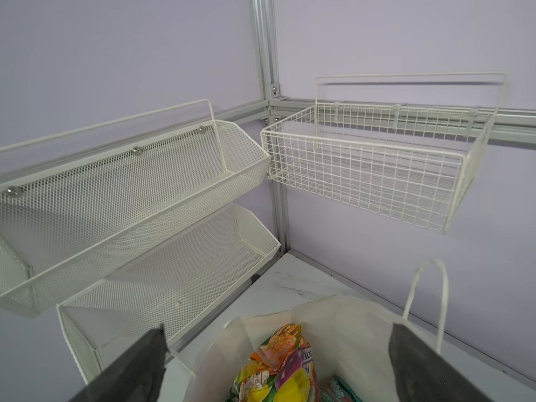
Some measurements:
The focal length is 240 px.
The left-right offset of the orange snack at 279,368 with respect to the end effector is 8 mm right.
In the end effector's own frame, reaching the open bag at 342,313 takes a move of 84 mm right, 147 mm down and 131 mm forward.
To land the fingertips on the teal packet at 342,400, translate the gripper 102 mm right, 303 mm down and 121 mm forward.
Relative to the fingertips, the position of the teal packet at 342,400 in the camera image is lower.
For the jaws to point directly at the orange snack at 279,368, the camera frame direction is down.
